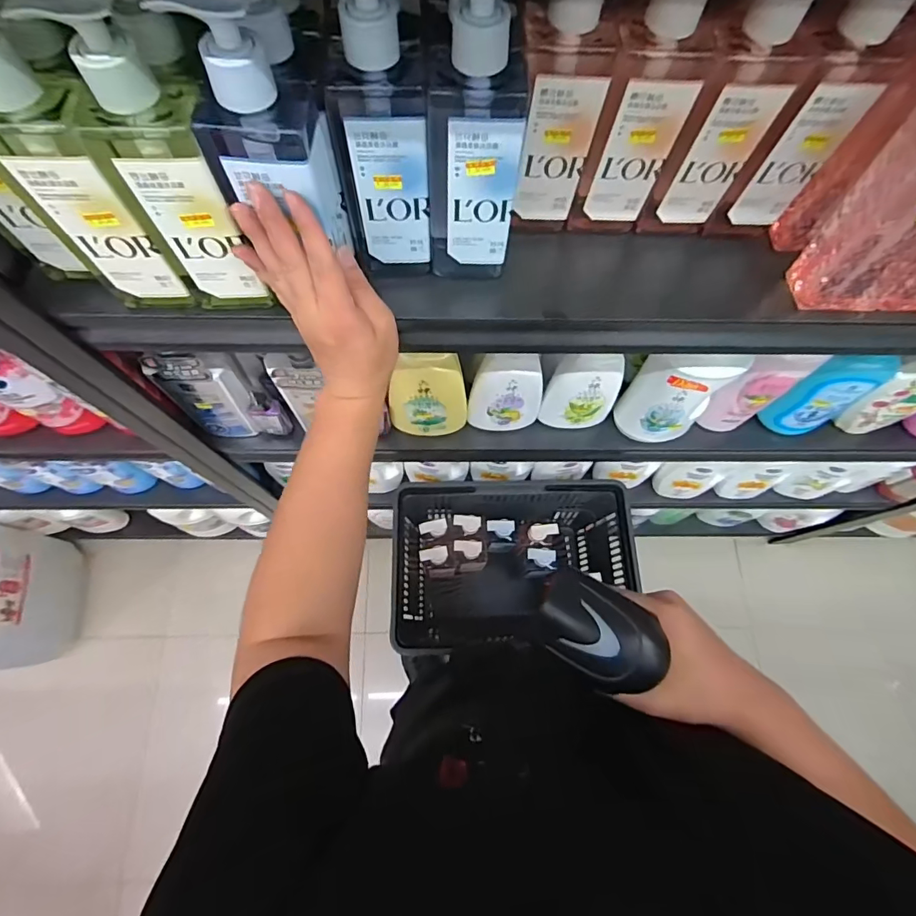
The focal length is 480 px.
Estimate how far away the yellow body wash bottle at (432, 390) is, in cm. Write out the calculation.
Opposite edges: (427, 353), (427, 437)
True size ≈ 11.9 cm
Size in the image = 437 - 353 = 84 px
Depth = focal length × true size / size in the image = 480 × 11.9 / 84 = 68.0 cm
